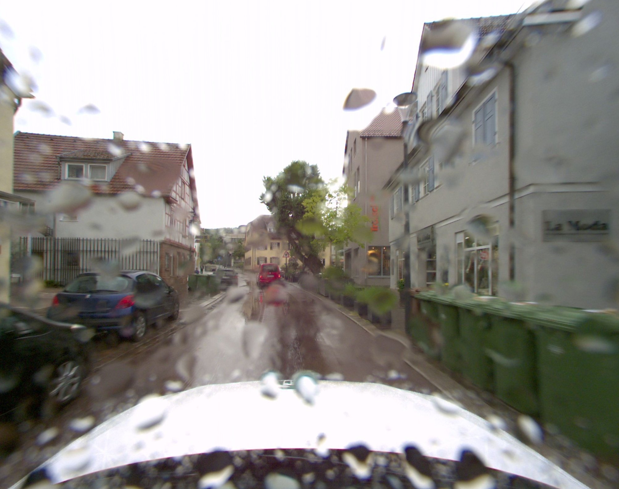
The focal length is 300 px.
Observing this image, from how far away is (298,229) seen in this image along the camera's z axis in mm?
24567

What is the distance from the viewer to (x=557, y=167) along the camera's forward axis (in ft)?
21.6

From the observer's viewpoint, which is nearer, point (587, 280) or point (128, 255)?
point (587, 280)

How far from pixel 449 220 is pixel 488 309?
301 inches

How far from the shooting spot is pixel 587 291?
21.1 feet

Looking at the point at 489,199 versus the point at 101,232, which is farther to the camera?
the point at 101,232

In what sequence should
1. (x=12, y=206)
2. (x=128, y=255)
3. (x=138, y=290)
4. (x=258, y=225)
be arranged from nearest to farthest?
1. (x=138, y=290)
2. (x=12, y=206)
3. (x=128, y=255)
4. (x=258, y=225)

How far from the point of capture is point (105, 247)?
1715 centimetres

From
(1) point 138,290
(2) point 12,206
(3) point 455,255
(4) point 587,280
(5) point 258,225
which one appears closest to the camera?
(1) point 138,290

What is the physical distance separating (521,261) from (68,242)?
21.2 m

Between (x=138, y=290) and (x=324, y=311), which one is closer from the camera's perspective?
(x=138, y=290)

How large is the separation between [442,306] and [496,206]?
4662 mm

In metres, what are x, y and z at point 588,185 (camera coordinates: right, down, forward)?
(5.57, -1.14, 6.60)

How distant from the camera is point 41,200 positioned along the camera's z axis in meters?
16.5

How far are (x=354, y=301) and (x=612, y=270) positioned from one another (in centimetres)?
562

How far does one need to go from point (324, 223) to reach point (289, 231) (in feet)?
39.6

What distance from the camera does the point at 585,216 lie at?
6.55 metres

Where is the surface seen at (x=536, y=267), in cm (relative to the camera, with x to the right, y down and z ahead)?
(462, 49, 649)

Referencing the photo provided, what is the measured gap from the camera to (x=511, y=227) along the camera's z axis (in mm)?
6873

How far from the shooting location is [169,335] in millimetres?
6399

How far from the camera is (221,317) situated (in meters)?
8.76

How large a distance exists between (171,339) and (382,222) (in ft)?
65.0

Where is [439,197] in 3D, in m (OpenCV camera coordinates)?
(4.55, -1.60, 11.18)
